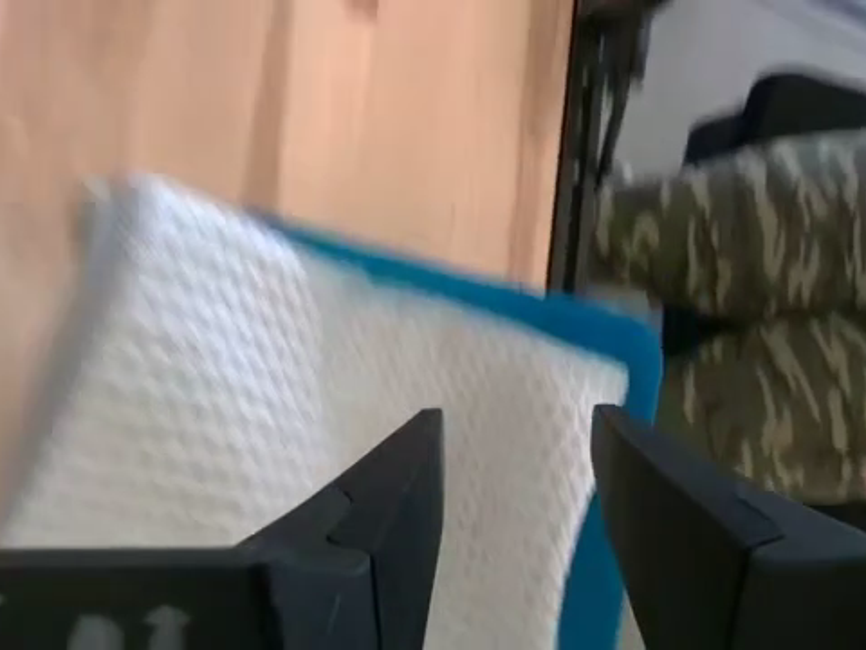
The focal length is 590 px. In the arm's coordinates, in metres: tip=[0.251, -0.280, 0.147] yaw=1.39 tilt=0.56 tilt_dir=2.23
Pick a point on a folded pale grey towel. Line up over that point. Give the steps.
Folded pale grey towel: at (313, 450)
Where the gripper would land: (384, 403)
Offset right in the picture ≈ -0.024 m
Offset up in the picture ≈ -0.013 m
Picture right, in the arm's axes = (cos(yaw), sin(yaw)) = (cos(1.39), sin(1.39)) = (0.180, 0.984)
Picture up, in the arm's axes = (-sin(yaw), cos(yaw)) = (-0.984, 0.180)
Move = offset right × picture right + offset up × picture up = -0.024 × (0.180, 0.984) + (-0.013) × (-0.984, 0.180) = (0.008, -0.026) m
New position = tip + move = (0.251, -0.280) + (0.008, -0.026) = (0.259, -0.306) m
Distance to move = √(0.008² + (-0.026)²) = 0.027 m
Lined up before moving (within 0.02 m)? 0.027 ≥ 0.02, so no
